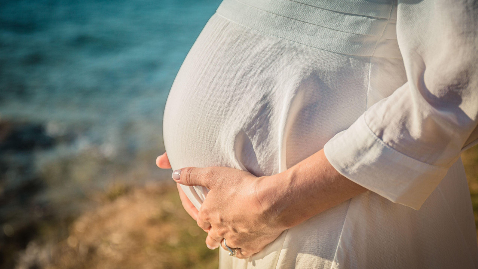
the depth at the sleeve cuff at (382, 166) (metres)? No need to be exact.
0.50 m.
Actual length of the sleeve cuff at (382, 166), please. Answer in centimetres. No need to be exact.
14 cm.
